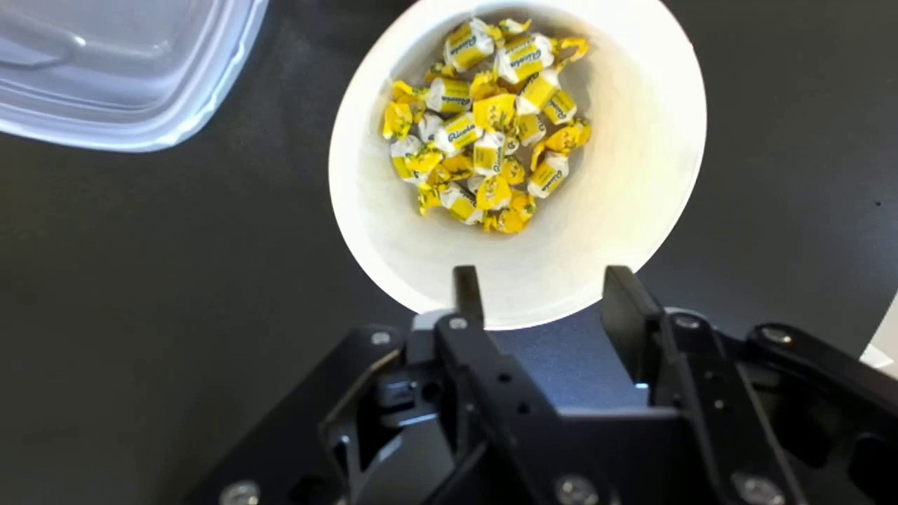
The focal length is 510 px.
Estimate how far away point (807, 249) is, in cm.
37.1
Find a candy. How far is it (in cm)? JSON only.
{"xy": [457, 134], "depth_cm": 24.9}
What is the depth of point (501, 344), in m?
0.366
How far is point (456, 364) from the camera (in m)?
0.106
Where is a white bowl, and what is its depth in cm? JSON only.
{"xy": [603, 221], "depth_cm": 26.7}
